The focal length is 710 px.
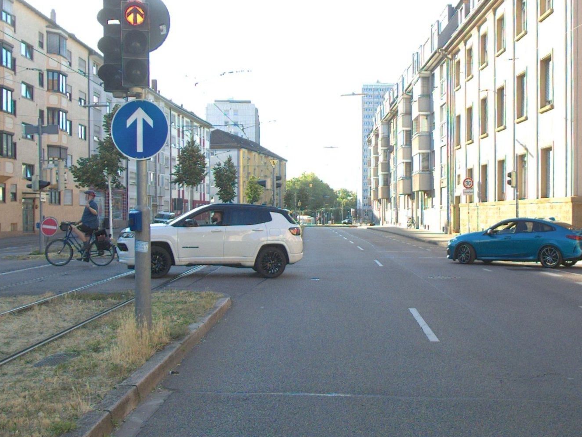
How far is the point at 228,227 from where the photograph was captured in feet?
53.7

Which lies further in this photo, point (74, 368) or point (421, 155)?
point (421, 155)

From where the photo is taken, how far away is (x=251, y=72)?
23192mm

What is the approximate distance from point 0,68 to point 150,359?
44.1m

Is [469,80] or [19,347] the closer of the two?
[19,347]

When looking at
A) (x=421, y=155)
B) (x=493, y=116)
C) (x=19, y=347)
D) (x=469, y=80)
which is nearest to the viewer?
(x=19, y=347)

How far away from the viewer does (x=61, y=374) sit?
6.38 metres

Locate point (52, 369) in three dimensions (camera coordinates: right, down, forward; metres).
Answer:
(-2.19, 1.32, 6.63)

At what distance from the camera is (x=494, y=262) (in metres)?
22.4

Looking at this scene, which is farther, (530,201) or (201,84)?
(530,201)

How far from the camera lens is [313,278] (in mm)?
16438

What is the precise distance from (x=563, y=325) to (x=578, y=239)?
10968 millimetres

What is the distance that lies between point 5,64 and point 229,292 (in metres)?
39.4

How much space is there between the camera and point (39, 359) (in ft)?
23.3

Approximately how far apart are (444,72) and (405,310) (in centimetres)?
3971

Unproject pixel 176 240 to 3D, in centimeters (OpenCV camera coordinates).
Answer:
(-258, 47, 1617)

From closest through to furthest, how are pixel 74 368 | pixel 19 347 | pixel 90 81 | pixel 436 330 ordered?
pixel 74 368
pixel 19 347
pixel 436 330
pixel 90 81

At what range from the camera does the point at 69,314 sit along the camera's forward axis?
10.8 metres

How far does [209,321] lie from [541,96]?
22767mm

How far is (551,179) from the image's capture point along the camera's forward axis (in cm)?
2755

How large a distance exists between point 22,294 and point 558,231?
1442cm

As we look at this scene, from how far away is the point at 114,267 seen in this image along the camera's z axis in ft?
64.7

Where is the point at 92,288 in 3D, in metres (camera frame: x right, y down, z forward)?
(-3.87, 1.30, 14.04)
